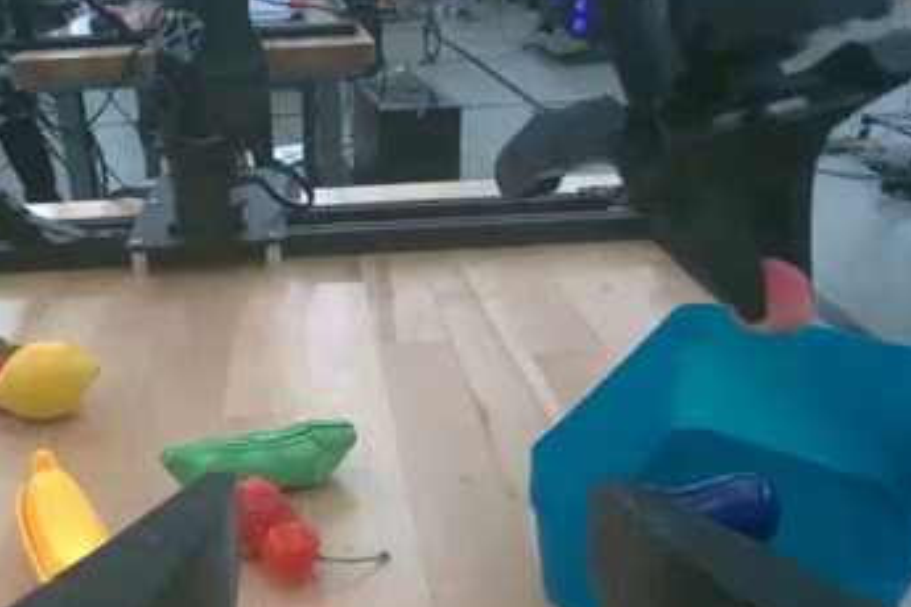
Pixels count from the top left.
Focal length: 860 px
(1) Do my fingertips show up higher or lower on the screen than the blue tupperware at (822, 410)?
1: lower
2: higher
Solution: 1
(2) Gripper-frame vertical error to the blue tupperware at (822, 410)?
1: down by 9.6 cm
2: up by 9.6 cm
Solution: 1
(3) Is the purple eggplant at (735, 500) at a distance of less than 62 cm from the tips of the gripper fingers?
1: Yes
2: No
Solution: 1
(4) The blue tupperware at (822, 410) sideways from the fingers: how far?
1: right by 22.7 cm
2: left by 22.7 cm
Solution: 1
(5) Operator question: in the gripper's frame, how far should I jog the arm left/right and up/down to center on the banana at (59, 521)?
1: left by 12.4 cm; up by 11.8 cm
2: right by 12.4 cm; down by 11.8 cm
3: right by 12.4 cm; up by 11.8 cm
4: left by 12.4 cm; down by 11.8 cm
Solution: 4
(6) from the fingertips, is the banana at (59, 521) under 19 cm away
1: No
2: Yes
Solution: 1
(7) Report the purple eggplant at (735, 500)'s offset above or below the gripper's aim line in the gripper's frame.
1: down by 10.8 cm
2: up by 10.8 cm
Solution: 1
